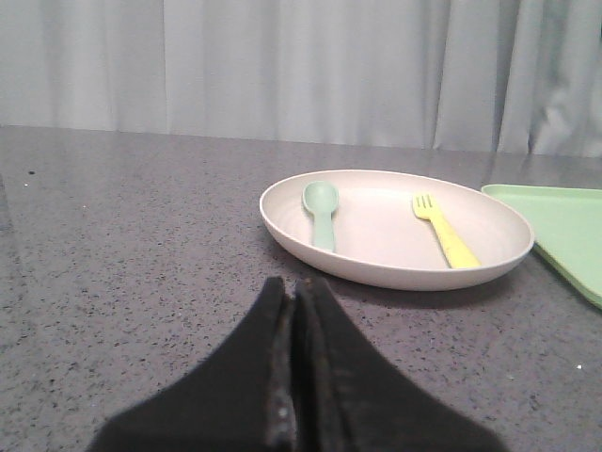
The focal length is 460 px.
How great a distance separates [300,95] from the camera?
2.437ft

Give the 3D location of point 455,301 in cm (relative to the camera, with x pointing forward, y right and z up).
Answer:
(31.7, 10.5, -6.6)

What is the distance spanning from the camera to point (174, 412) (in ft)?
0.201

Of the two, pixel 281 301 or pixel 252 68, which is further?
pixel 252 68

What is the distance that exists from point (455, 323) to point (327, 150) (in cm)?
46.3

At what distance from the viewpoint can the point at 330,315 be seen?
0.324ft

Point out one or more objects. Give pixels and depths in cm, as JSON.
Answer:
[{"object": "curtain", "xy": [301, 66], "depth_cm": 72.6}]

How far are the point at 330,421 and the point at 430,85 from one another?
0.734m

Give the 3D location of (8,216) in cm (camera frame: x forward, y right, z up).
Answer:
(41.4, -26.0, -1.0)

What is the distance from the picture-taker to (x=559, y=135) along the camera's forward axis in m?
0.771

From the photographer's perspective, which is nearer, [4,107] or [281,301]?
[281,301]

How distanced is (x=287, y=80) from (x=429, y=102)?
232mm

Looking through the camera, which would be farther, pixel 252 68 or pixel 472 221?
pixel 252 68

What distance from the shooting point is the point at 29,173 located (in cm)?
53.2

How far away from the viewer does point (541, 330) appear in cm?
29.0

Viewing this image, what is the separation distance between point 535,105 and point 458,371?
64.1 cm

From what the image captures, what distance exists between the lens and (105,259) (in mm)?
347

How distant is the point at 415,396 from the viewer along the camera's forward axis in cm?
6.9
